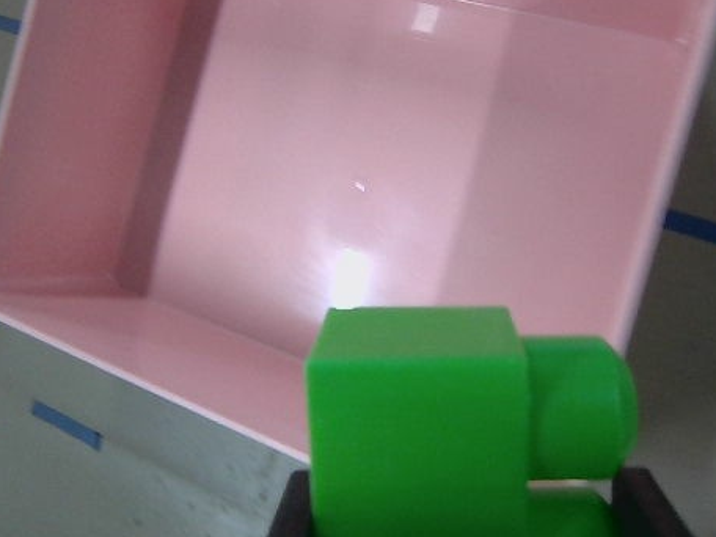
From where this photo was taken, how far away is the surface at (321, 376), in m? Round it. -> 0.13 metres
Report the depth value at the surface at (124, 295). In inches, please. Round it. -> 19 inches
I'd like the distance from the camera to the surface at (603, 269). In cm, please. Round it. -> 36 centimetres
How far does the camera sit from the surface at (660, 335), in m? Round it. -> 0.35 metres
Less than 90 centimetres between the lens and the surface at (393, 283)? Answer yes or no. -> yes
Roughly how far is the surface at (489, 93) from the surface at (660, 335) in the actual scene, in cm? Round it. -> 15 centimetres
